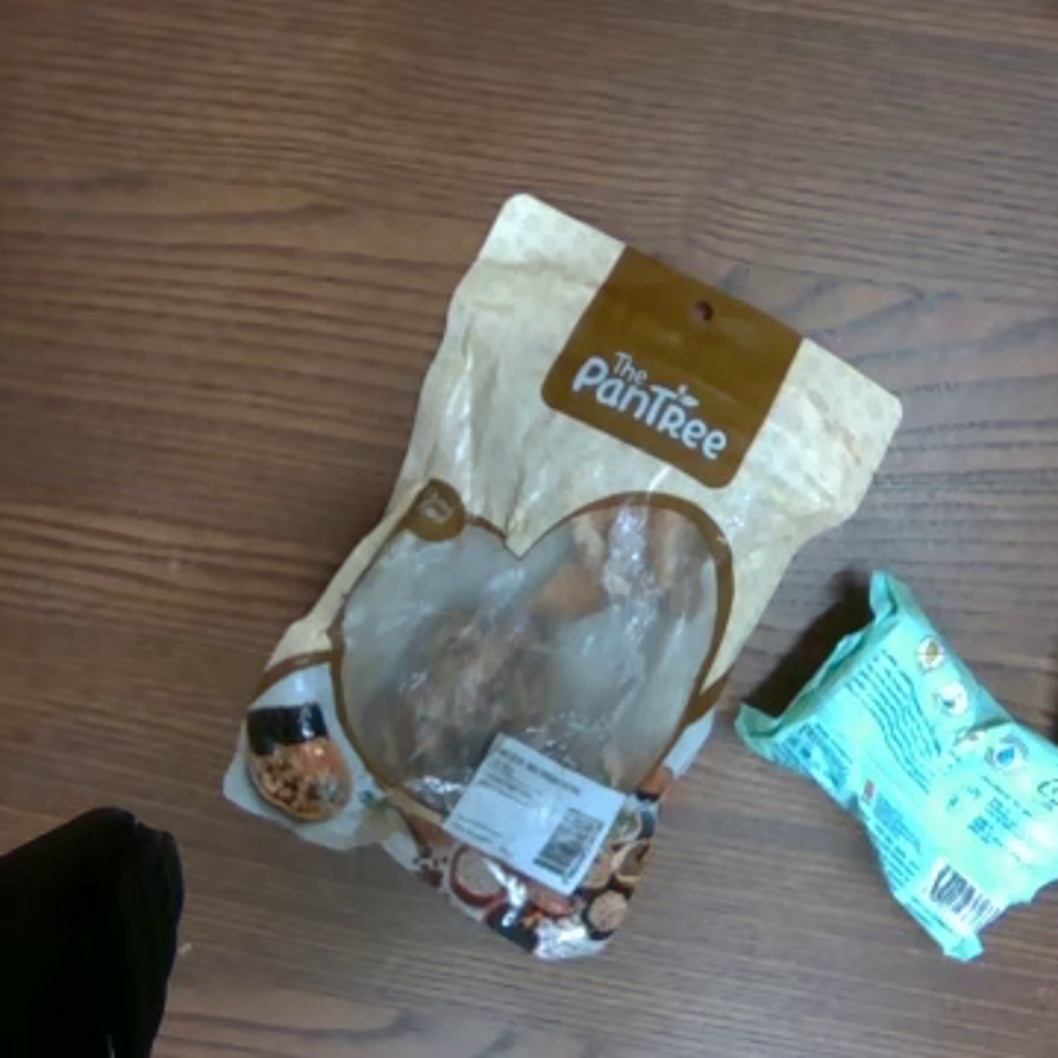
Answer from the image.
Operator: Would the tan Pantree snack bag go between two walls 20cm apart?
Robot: yes
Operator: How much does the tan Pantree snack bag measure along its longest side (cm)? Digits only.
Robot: 21.7
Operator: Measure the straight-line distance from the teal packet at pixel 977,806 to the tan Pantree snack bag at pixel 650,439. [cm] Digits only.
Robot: 16.0
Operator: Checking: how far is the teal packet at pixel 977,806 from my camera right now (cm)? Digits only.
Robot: 31.0
